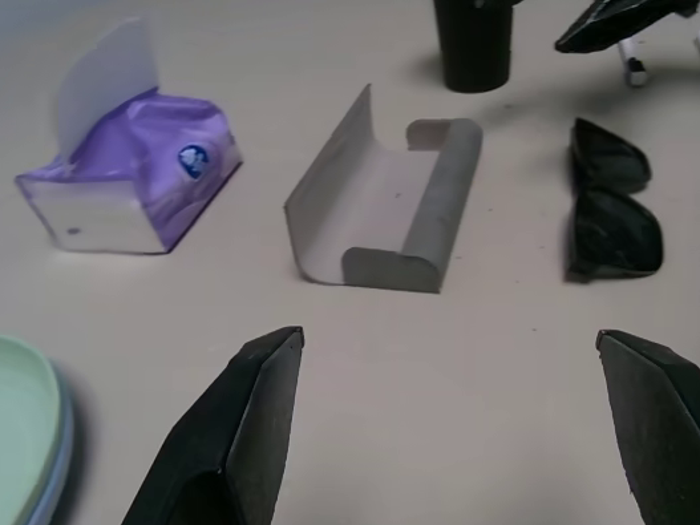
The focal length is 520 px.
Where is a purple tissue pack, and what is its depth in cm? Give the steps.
Pixel: (152, 154)
Edges: (49, 231), (182, 97)
Size in the image = √((182 - 49)² + (231 - 97)²) = 189 px
Actual size ≈ 12.8 cm
Distance = focal length × actual size / size in the image = 520 × 12.8 / 189 = 35.2 cm
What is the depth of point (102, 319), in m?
0.304
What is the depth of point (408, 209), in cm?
33.4
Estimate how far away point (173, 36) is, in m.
0.731
